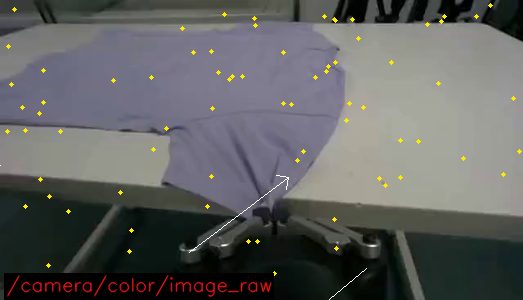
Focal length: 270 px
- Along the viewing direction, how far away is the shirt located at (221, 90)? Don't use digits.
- Sixteen inches.
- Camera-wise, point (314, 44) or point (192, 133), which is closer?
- Point (192, 133).
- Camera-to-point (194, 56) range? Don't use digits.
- Twenty inches.
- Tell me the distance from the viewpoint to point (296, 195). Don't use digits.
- Nine inches.
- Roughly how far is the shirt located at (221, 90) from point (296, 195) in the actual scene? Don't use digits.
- Nine inches.
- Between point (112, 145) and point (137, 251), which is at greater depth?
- Point (137, 251).
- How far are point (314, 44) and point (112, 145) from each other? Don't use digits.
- Sixteen inches.
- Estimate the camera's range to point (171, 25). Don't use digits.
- Twenty-nine inches.
